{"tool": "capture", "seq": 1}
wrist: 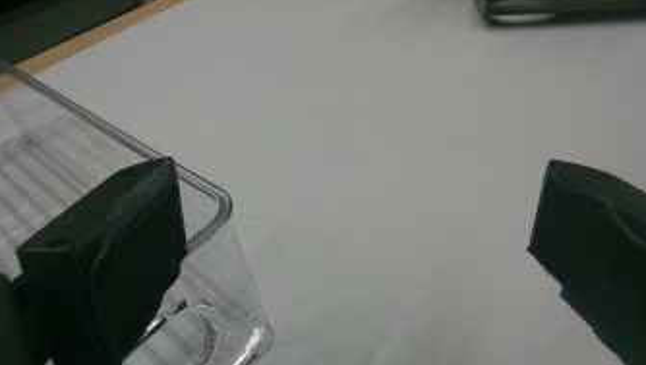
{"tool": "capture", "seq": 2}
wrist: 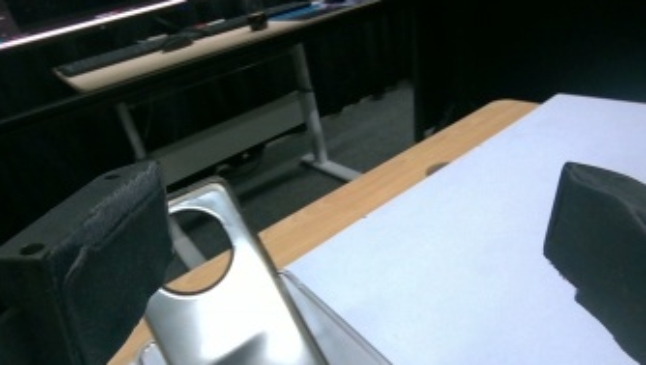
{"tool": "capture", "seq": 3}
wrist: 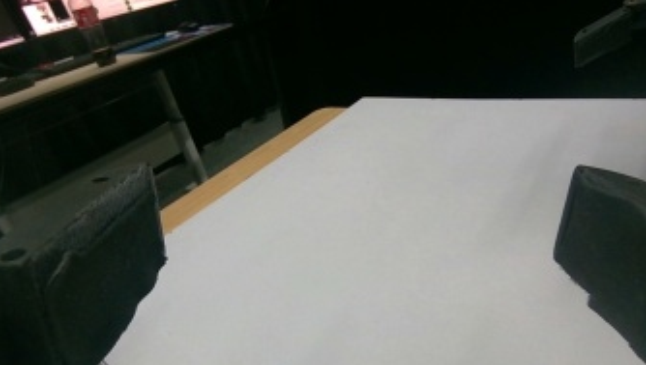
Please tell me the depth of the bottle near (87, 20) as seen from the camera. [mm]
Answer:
1208 mm.
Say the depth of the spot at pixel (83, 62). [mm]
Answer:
1378 mm.
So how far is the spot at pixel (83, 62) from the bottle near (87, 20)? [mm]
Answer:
214 mm.
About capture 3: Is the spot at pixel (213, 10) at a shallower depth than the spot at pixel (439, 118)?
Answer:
No.
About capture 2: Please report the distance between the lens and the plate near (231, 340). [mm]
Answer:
247 mm.
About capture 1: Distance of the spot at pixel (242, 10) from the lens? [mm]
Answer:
427 mm.
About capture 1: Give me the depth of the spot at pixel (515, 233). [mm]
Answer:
189 mm.
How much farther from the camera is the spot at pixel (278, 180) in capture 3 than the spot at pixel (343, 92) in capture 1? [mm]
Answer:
222 mm.
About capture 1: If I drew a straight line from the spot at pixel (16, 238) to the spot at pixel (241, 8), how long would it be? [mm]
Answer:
305 mm.
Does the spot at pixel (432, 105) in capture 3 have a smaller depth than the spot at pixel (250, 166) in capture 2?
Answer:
Yes.
